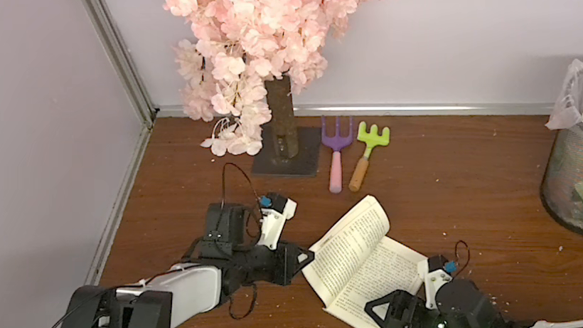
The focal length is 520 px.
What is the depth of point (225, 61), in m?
0.717
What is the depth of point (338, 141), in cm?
117.6
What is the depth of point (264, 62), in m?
0.730
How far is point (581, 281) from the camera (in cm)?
95.6
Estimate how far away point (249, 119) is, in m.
0.773
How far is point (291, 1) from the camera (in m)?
0.644
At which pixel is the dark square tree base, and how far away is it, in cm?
(305, 161), 114.6 cm
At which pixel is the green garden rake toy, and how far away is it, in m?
(370, 138), 1.184 m
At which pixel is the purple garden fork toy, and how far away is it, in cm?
(336, 143), 116.9 cm
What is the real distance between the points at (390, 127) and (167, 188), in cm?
50.7
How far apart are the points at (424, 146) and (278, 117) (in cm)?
34.6
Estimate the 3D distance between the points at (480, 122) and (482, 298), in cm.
59.4
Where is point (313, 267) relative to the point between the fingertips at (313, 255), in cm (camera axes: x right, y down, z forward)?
0.1, 2.0, -0.9
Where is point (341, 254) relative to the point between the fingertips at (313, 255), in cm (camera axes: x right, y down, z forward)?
5.2, -0.4, -0.8
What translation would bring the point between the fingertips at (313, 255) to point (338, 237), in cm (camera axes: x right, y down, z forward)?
4.5, -3.2, 0.6
